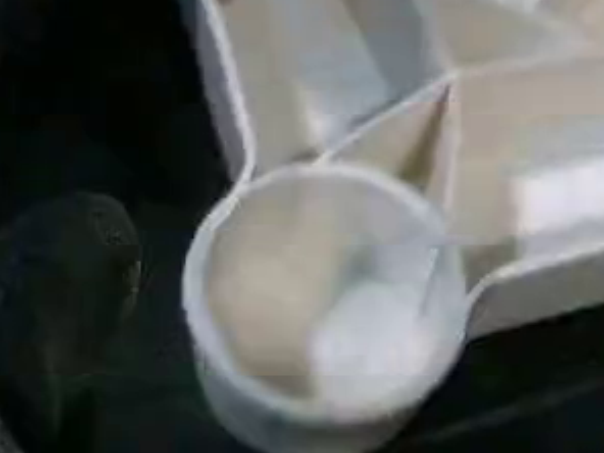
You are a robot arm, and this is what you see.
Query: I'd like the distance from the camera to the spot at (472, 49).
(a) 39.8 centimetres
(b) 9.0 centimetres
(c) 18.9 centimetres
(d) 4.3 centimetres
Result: (c) 18.9 centimetres
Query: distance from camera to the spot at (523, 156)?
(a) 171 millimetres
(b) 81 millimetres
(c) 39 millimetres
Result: (a) 171 millimetres
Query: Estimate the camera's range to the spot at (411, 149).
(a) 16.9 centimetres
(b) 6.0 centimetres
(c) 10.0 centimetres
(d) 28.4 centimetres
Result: (a) 16.9 centimetres
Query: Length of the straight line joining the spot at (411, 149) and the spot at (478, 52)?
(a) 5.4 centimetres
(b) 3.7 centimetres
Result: (b) 3.7 centimetres
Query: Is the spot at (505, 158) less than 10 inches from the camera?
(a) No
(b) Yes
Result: (b) Yes
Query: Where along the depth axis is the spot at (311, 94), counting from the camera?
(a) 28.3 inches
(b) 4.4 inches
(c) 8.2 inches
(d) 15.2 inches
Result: (c) 8.2 inches
